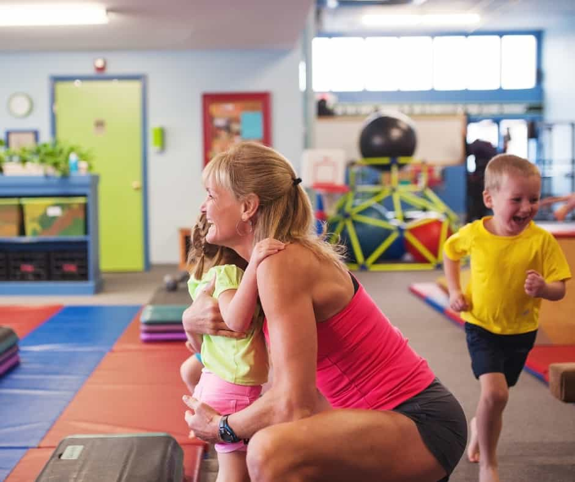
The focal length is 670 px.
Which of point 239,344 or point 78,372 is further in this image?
point 78,372

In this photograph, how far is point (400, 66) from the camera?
15344 millimetres

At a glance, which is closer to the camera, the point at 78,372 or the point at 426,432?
the point at 426,432

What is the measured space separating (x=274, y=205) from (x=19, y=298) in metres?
5.73

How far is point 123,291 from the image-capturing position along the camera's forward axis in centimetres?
707

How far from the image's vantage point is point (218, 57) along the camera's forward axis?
8.84 meters

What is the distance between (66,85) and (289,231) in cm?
807

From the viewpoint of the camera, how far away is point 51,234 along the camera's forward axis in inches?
269

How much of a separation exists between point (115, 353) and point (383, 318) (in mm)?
2952

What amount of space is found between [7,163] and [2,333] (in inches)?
139

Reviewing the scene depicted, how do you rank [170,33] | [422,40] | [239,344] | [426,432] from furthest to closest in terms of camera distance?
[422,40]
[170,33]
[239,344]
[426,432]

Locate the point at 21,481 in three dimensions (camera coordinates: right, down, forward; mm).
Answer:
(-941, 848, 2359)

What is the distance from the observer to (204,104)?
8836mm

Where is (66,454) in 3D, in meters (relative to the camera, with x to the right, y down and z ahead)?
(-0.71, 0.69, 2.15)

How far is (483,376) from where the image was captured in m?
2.33

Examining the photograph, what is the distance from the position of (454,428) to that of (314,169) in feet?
22.3

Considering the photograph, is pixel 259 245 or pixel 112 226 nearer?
pixel 259 245

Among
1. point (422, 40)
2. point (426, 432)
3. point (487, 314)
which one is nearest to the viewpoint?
point (426, 432)

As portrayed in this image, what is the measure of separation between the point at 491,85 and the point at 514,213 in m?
14.1

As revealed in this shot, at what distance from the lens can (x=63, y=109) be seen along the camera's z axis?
8.83m

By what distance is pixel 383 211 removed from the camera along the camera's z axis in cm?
894

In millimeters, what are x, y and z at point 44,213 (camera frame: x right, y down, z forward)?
(-2478, -284, 6809)

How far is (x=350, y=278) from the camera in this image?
157 cm
